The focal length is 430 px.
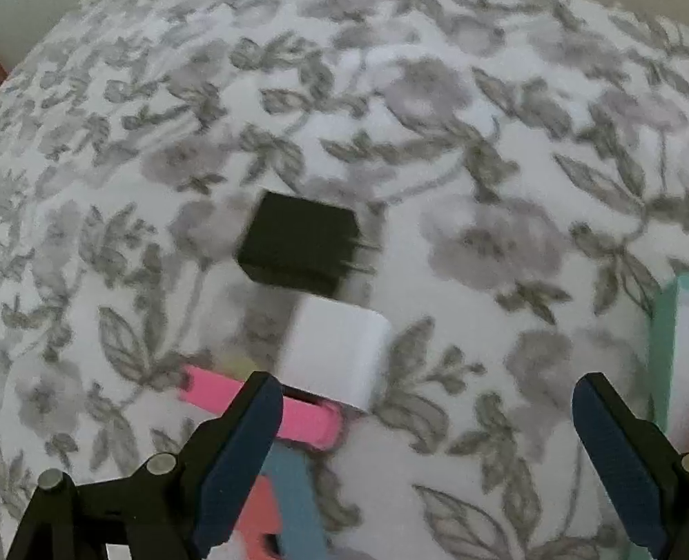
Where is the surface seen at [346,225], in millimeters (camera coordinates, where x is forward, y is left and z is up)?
(201, -1, 26)

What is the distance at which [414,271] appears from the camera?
0.210 meters

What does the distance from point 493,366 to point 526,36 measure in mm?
250

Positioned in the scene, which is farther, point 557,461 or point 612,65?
point 612,65

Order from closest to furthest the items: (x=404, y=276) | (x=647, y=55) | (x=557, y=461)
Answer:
1. (x=557, y=461)
2. (x=404, y=276)
3. (x=647, y=55)

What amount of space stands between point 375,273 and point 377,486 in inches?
4.09

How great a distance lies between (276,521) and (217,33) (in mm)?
394

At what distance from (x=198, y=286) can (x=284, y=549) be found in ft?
0.479

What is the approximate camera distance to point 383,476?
175mm

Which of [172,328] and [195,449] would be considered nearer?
[195,449]

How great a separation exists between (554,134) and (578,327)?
0.122m

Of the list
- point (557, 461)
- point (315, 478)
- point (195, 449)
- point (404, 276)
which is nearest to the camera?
point (195, 449)

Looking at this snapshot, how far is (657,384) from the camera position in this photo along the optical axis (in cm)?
14.7

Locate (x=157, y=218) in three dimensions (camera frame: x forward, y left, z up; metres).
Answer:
(0.261, 0.126, 0.039)

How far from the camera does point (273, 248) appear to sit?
0.200 m

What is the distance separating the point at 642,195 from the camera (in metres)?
0.196

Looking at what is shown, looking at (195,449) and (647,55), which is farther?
(647,55)

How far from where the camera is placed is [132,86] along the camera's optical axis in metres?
0.342

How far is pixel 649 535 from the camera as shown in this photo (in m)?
0.054

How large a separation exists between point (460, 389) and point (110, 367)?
20.0 centimetres

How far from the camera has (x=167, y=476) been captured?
0.074 m

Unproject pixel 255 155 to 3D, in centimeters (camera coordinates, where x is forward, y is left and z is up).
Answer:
(26.2, 5.9, 7.9)

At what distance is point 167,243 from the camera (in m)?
0.251
